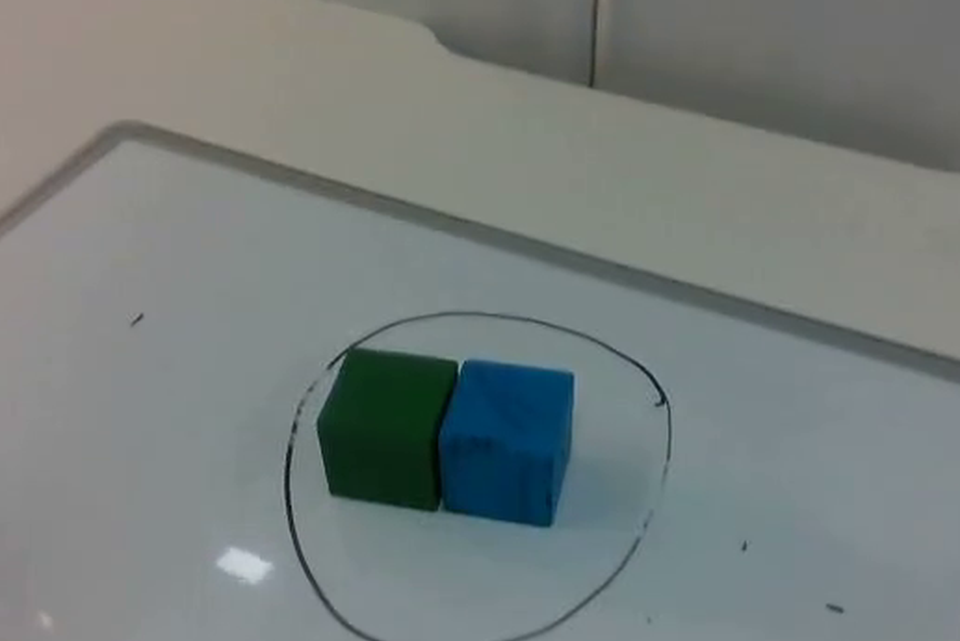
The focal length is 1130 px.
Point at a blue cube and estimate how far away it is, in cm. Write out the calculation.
Pixel: (507, 420)
Opposite edges: (493, 517), (515, 366)
Size in the image = √((515 - 493)² + (517 - 366)²) = 153 px
True size ≈ 6.6 cm
Depth = focal length × true size / size in the image = 1130 × 6.6 / 153 = 48.7 cm
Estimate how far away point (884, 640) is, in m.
0.448
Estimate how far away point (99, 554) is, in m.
0.488
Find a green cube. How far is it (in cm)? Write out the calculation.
Pixel: (379, 420)
Opposite edges: (373, 500), (393, 353)
Size in the image = √((393 - 373)² + (500 - 353)²) = 148 px
True size ≈ 6.4 cm
Depth = focal length × true size / size in the image = 1130 × 6.4 / 148 = 48.9 cm
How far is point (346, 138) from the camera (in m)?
0.699
